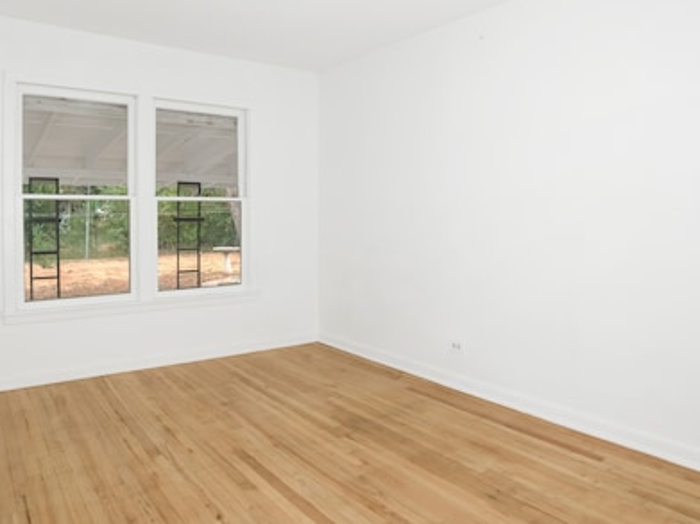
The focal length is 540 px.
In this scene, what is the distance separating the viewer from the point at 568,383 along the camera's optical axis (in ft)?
11.3

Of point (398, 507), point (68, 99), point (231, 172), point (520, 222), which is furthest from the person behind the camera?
point (231, 172)

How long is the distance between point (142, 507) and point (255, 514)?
1.73 feet

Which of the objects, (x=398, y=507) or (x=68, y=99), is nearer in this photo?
(x=398, y=507)

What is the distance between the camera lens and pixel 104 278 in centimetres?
469

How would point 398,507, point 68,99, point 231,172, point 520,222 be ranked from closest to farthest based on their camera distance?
1. point 398,507
2. point 520,222
3. point 68,99
4. point 231,172

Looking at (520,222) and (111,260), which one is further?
(111,260)

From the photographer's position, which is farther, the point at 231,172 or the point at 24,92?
the point at 231,172

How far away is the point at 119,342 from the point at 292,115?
273 centimetres

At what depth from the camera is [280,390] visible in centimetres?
417

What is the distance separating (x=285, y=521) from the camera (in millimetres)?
2426

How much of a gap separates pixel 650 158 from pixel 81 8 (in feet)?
12.8

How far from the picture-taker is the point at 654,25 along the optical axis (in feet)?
9.52

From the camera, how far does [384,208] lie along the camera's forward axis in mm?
4868

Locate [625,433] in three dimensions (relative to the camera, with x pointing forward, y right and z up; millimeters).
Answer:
(3157, 1595, -987)

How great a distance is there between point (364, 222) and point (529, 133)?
193 centimetres

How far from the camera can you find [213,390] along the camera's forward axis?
4164 millimetres

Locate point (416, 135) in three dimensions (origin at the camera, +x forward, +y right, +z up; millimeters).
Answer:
(4494, 559, 1078)

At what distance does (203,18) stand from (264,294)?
2613 millimetres

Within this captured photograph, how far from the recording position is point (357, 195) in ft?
17.0

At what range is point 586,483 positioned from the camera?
272 cm

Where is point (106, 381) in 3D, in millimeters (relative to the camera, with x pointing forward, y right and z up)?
(4388, -1943, -948)

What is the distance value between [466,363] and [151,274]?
2.79 meters
